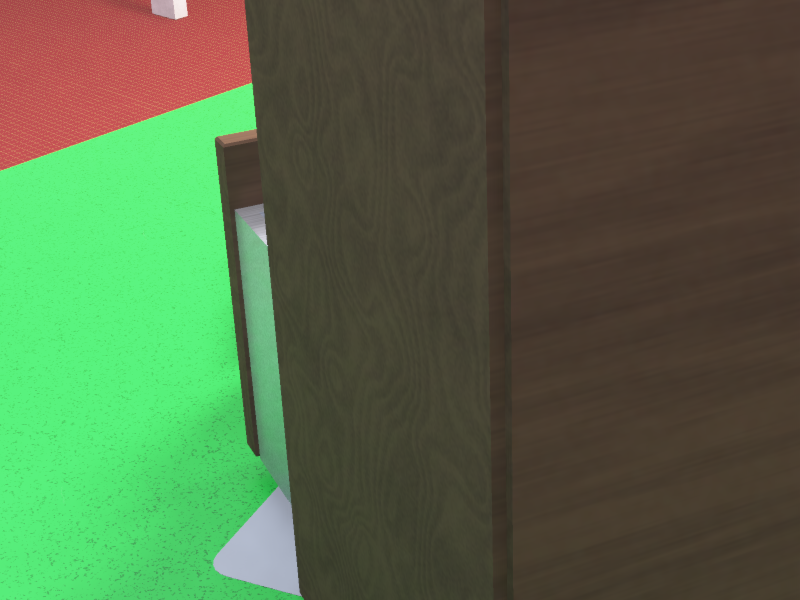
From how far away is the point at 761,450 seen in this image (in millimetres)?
402

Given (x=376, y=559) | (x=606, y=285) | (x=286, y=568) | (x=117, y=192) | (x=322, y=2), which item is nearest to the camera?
(x=606, y=285)

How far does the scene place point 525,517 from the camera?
375 mm

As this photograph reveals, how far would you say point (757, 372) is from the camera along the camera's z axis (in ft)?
1.28

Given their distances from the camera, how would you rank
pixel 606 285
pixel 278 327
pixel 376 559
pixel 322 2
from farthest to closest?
pixel 278 327 > pixel 376 559 > pixel 322 2 > pixel 606 285

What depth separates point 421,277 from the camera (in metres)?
0.38

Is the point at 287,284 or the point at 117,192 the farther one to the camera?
the point at 117,192

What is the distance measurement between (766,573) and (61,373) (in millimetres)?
436

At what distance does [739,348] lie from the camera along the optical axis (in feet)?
1.25

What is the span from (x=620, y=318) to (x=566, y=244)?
0.094 feet

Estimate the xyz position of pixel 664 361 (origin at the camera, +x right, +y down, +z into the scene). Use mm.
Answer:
(68, 16, 373)

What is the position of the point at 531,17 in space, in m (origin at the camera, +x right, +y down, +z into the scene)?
(0.029, -0.062, 0.315)

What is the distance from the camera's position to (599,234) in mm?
347

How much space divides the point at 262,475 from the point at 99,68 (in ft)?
9.22

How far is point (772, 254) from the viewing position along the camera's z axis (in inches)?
14.70

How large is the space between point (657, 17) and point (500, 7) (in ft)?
0.13

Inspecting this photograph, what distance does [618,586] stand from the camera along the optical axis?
401mm

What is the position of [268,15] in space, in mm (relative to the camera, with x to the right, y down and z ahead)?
(-41, -89, 453)

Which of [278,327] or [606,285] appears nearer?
[606,285]

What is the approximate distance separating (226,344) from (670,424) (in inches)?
16.64

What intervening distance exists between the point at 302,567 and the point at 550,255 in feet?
0.87

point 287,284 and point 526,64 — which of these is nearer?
point 526,64

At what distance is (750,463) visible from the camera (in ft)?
1.32
